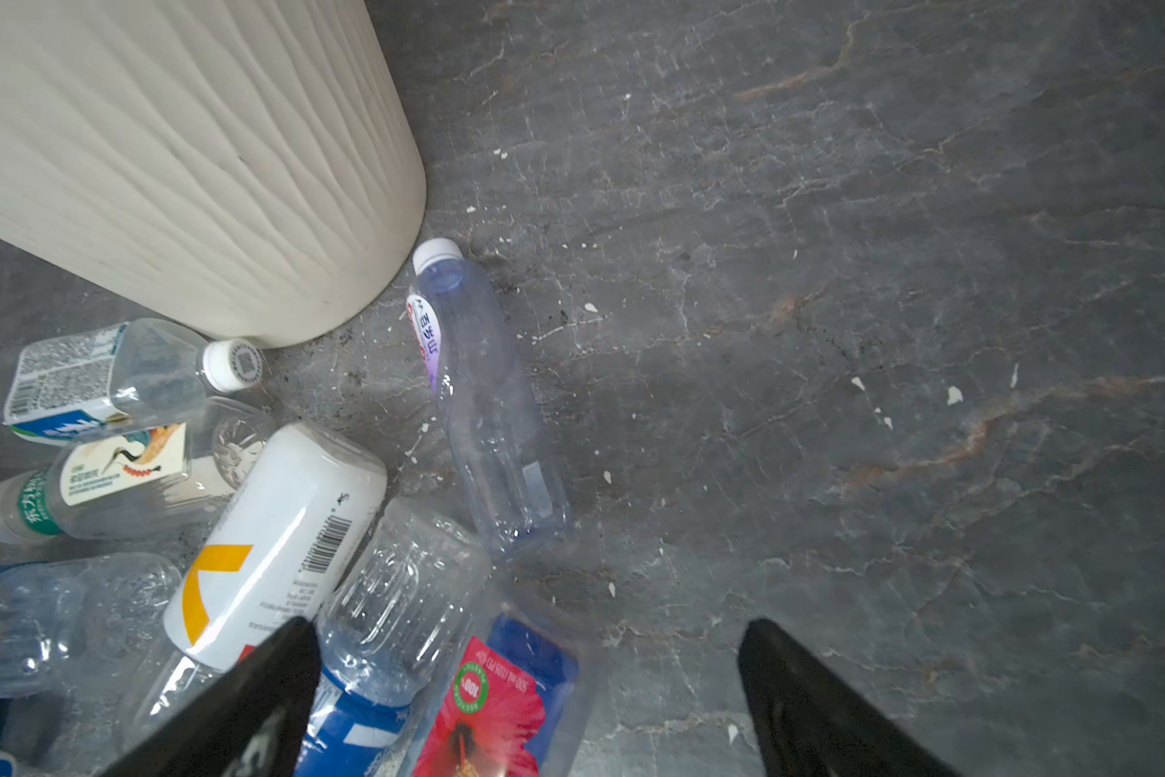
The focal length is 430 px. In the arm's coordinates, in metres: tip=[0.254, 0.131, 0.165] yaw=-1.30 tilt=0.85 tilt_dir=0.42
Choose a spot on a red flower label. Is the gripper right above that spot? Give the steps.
Red flower label: at (492, 716)
Spot straight below the gripper: (572, 594)
Error right in the image ≈ -0.028 m
Error up in the image ≈ -0.037 m
Image right, in the arm's axes = (cos(yaw), sin(yaw)) = (cos(-1.30), sin(-1.30)) = (0.267, -0.964)
Image up, in the arm's axes = (-sin(yaw), cos(yaw)) = (0.964, 0.267)
Move = error right · image right + error up · image up = -0.028 · (0.267, -0.964) + (-0.037) · (0.964, 0.267) = (-0.043, 0.017) m
Goal = tip + move = (0.254, 0.131) + (-0.043, 0.017) = (0.211, 0.148) m
Length of the move = √((-0.043)² + 0.017²) = 0.046 m
Lined up (within 0.02 m)? 0.046 ≥ 0.02, so no
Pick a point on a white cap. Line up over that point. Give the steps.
White cap: at (233, 357)
Spot straight below the gripper: (572, 594)
Error right in the image ≈ -0.202 m
Error up in the image ≈ 0.128 m
Image right, in the arm's axes = (cos(yaw), sin(yaw)) = (cos(-1.30), sin(-1.30)) = (0.267, -0.964)
Image up, in the arm's axes = (-sin(yaw), cos(yaw)) = (0.964, 0.267)
Move = error right · image right + error up · image up = -0.202 · (0.267, -0.964) + 0.128 · (0.964, 0.267) = (0.069, 0.229) m
Goal = tip + move = (0.254, 0.131) + (0.069, 0.229) = (0.323, 0.360) m
Length of the move = √(0.069² + 0.229²) = 0.239 m
Lined up before the move (within 0.02 m)? 0.239 ≥ 0.02, so no
